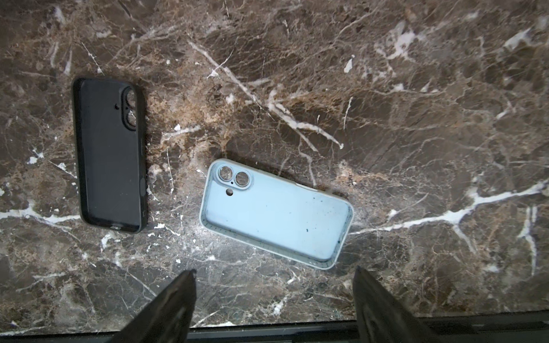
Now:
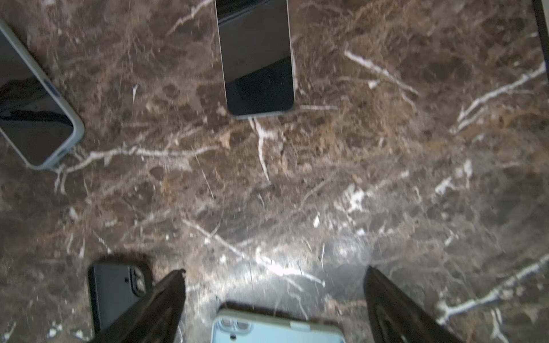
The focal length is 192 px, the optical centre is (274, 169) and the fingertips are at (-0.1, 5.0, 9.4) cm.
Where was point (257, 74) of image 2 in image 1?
out of view
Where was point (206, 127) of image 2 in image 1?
out of view
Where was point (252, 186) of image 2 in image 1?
[278, 7]
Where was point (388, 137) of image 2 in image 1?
out of view
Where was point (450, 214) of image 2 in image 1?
[514, 79]
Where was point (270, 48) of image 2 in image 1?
out of view
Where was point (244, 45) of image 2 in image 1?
out of view
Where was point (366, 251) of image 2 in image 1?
[400, 113]
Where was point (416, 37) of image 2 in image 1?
out of view
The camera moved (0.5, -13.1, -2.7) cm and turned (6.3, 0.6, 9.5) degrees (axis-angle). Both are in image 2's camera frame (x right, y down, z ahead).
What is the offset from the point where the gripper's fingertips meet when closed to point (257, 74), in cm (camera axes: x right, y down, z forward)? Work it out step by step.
Same point in image 1: out of view, so can't triangulate
Depth ~ 19.4 cm
Right of the camera ~ -1.8 cm
Down from the camera ~ -9.1 cm
Offset = (right, down, depth) - fingertips = (-1.8, -9.1, 19.4) - (-0.1, 5.0, 9.4) = (-1.7, -14.1, 10.0) cm
Between the fingers? no
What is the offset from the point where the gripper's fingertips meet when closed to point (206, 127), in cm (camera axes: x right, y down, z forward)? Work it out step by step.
Same point in image 1: out of view, so can't triangulate
Depth ~ 20.7 cm
Right of the camera ~ -7.4 cm
Down from the camera ~ -4.3 cm
Offset = (right, down, depth) - fingertips = (-7.4, -4.3, 20.7) - (-0.1, 5.0, 9.4) = (-7.3, -9.3, 11.3) cm
Between the fingers? no
